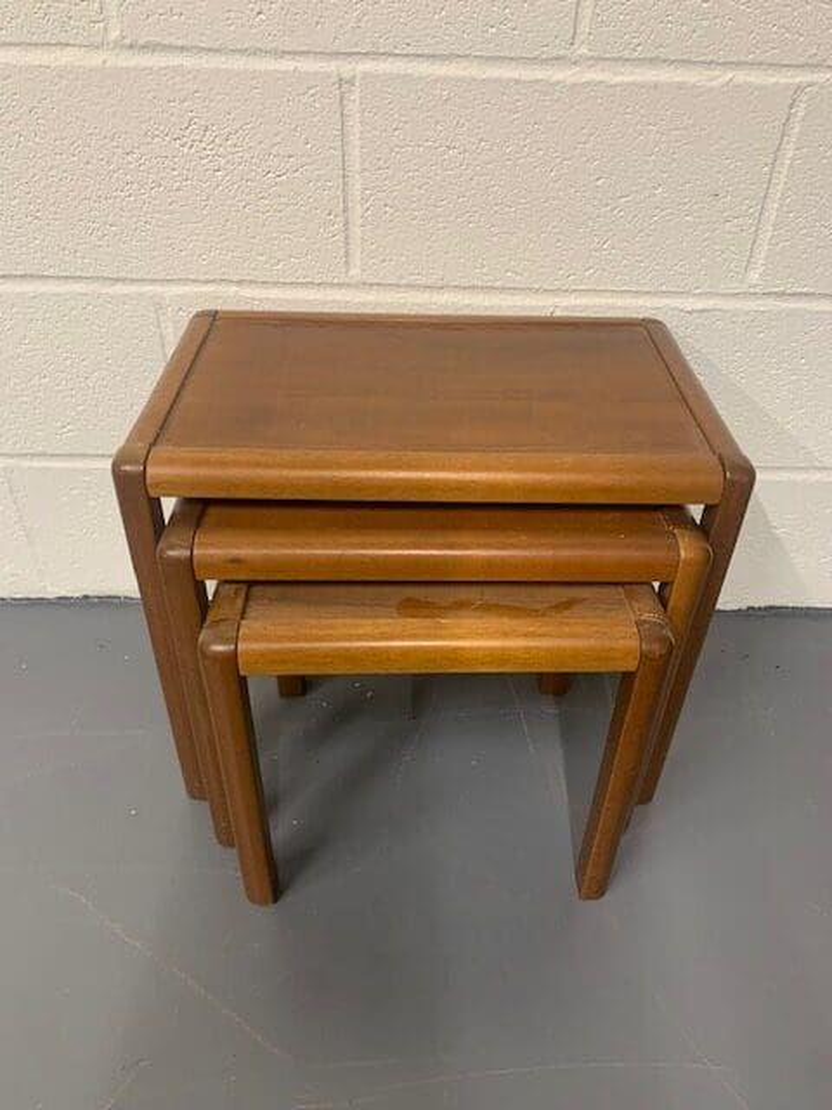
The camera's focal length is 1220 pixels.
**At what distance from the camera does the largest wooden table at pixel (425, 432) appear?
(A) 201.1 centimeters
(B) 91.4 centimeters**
B

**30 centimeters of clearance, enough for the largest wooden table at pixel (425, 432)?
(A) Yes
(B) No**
B

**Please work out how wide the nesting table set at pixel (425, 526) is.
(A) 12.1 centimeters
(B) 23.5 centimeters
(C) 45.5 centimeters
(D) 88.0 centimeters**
C

